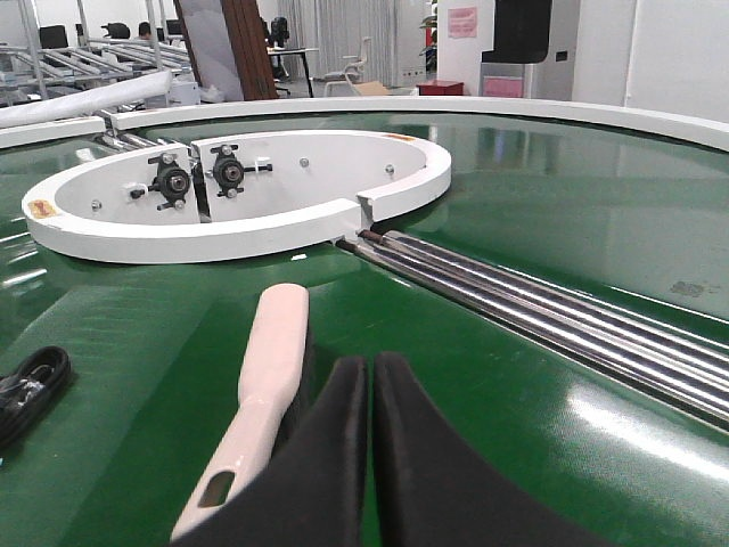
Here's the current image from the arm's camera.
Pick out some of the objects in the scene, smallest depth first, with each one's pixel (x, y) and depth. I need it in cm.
white plastic strip: [270, 376], 33.5 cm
metal rod: [701, 393], 39.2 cm
black plastic part: [25, 393], 40.0 cm
white plastic strip: [707, 132], 106.2 cm
black plastic part: [223, 162], 111.6 cm
white plastic strip: [22, 135], 133.6 cm
white plastic strip: [158, 83], 187.9 cm

